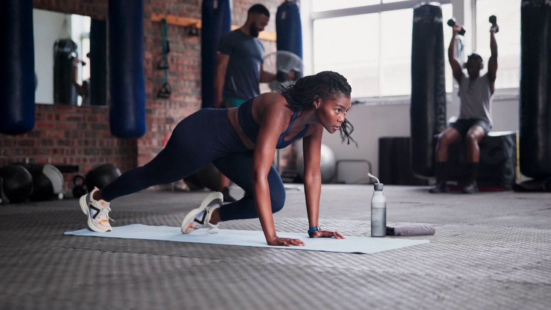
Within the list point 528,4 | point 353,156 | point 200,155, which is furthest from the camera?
point 353,156

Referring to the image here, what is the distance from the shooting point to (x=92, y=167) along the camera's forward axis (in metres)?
6.90

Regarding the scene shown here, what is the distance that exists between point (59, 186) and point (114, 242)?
3.56 metres

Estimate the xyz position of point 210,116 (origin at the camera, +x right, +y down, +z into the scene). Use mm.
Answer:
(-296, -175, 2934)

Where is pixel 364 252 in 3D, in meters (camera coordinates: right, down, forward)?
(0.35, 0.38, 2.50)

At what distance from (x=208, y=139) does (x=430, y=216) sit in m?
1.99

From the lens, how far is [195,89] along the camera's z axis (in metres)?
8.68

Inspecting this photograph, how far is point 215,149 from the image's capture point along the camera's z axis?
2.92m

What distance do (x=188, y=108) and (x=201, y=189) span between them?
1.35 meters

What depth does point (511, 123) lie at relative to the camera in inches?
329

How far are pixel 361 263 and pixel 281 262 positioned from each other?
290 mm

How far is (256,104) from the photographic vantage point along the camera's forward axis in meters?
2.79

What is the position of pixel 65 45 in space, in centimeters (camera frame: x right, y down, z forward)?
(-236, -123, 722)

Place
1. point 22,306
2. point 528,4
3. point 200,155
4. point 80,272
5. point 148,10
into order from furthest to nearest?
point 148,10, point 528,4, point 200,155, point 80,272, point 22,306

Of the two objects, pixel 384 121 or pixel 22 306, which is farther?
pixel 384 121

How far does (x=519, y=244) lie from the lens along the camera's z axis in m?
2.77

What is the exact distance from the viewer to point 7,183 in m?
5.79

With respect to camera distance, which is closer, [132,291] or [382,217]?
[132,291]

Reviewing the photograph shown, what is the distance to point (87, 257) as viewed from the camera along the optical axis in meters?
2.49

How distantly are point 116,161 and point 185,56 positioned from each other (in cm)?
171

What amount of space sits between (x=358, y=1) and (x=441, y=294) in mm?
8501

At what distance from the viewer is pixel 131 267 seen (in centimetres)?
227

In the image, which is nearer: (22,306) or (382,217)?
(22,306)
